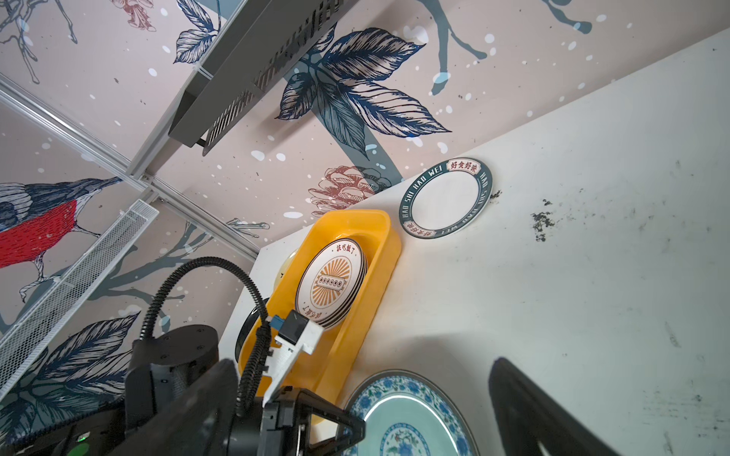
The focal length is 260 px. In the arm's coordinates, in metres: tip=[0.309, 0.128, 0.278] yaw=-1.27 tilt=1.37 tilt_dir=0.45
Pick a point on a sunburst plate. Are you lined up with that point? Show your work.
Sunburst plate: at (330, 282)
Going straight down, the gripper lands: below the image
Error right in the image ≈ -0.246 m
Error up in the image ≈ 0.284 m
Image right, in the arm's axes = (cos(yaw), sin(yaw)) = (cos(-1.27), sin(-1.27)) = (0.296, -0.955)
Image up, in the arm's axes = (-sin(yaw), cos(yaw)) = (0.955, 0.296)
Move = error right · image right + error up · image up = -0.246 · (0.296, -0.955) + 0.284 · (0.955, 0.296) = (0.198, 0.319) m
Target = tip + move = (0.309, 0.128) + (0.198, 0.319) = (0.507, 0.447) m
Length of the move = √(0.198² + 0.319²) = 0.375 m
Lined up (within 0.02 m)? 0.375 ≥ 0.02, so no
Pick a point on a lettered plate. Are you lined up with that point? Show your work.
Lettered plate: at (444, 198)
Going straight down, the gripper lands: below the image
Error right in the image ≈ 0.016 m
Error up in the image ≈ 0.362 m
Image right, in the arm's axes = (cos(yaw), sin(yaw)) = (cos(-1.27), sin(-1.27)) = (0.296, -0.955)
Image up, in the arm's axes = (-sin(yaw), cos(yaw)) = (0.955, 0.296)
Move = error right · image right + error up · image up = 0.016 · (0.296, -0.955) + 0.362 · (0.955, 0.296) = (0.350, 0.092) m
Target = tip + move = (0.309, 0.128) + (0.350, 0.092) = (0.659, 0.220) m
Length of the move = √(0.350² + 0.092²) = 0.362 m
Lined up (within 0.02 m)? 0.362 ≥ 0.02, so no
